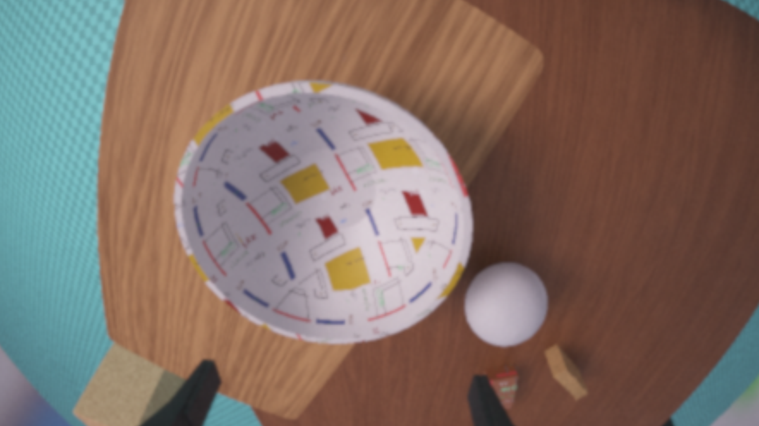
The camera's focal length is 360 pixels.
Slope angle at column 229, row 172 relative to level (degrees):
47
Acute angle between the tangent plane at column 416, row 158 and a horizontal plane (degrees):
48
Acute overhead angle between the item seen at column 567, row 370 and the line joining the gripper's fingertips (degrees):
45
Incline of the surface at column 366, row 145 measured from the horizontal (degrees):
32
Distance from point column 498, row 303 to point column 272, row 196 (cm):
17.9
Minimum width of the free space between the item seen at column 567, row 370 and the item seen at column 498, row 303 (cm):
10.4
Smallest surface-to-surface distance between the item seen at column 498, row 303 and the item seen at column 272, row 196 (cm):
4.3
